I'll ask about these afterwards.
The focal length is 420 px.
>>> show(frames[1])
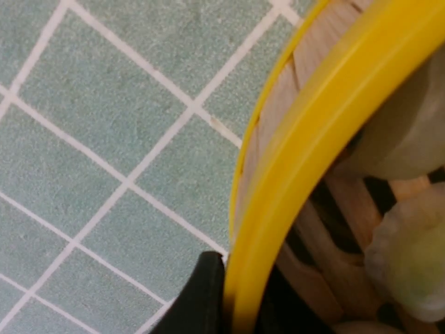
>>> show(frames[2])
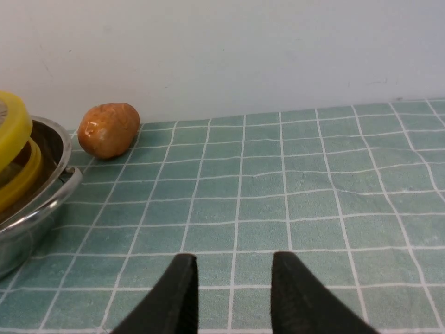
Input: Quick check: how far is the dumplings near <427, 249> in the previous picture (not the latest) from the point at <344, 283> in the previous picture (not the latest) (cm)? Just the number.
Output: 3.0
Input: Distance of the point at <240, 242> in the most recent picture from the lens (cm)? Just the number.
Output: 35.2
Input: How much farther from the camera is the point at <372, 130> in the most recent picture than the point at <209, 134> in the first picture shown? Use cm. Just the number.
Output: 33.4
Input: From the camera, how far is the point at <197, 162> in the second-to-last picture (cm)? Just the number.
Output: 14.0
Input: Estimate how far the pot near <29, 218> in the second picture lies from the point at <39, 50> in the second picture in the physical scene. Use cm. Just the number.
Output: 30.9
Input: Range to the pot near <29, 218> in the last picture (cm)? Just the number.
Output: 31.4
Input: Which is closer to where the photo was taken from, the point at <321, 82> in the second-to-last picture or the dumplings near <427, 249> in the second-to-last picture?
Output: point at <321, 82> in the second-to-last picture
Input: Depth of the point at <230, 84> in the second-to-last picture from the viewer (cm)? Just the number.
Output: 12.6
